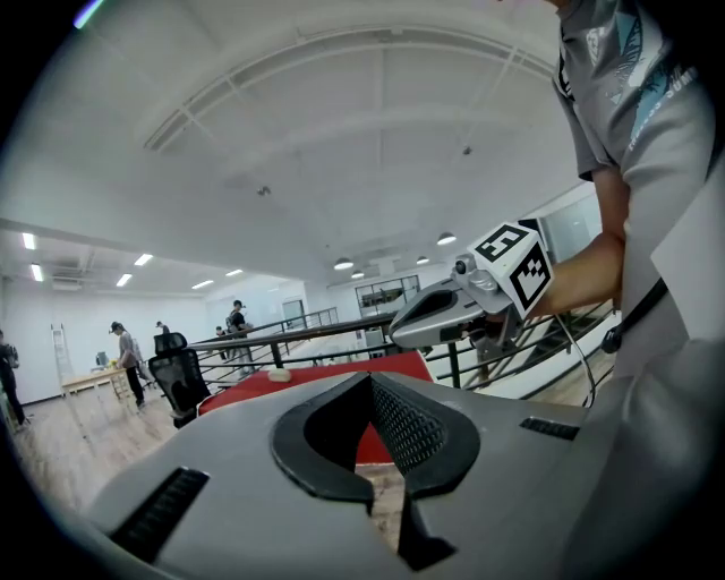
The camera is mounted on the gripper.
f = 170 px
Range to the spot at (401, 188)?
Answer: 391.2 centimetres.
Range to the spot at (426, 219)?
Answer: 531.3 centimetres.
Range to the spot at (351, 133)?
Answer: 225.5 centimetres.
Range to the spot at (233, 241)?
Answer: 278.2 centimetres.
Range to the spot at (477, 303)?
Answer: 17.7 centimetres.
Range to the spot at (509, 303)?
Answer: 14.8 centimetres.
